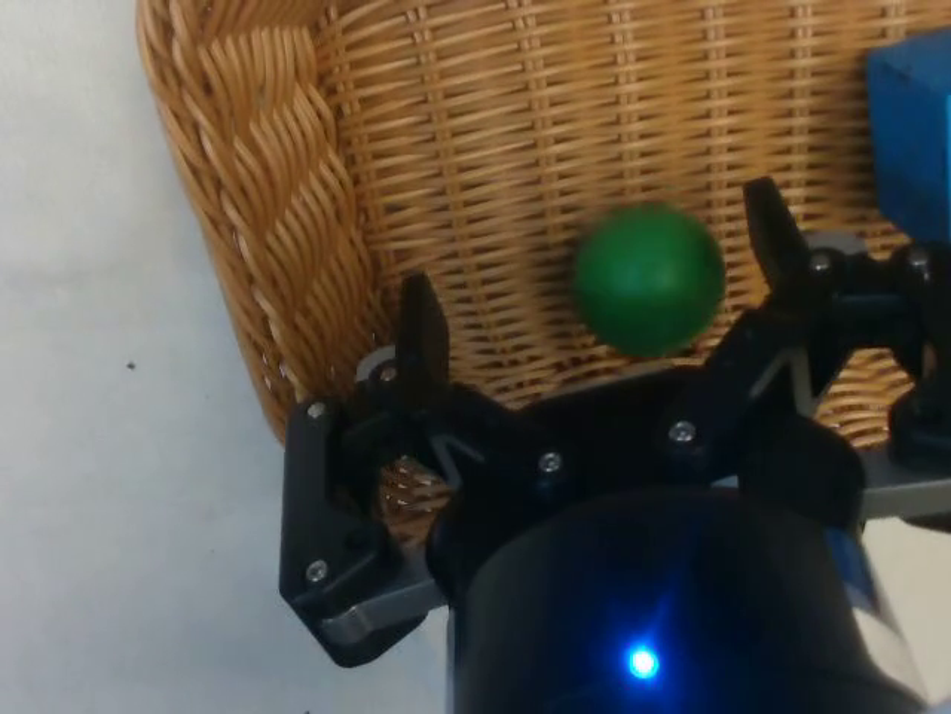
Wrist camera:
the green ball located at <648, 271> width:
0.043 m.
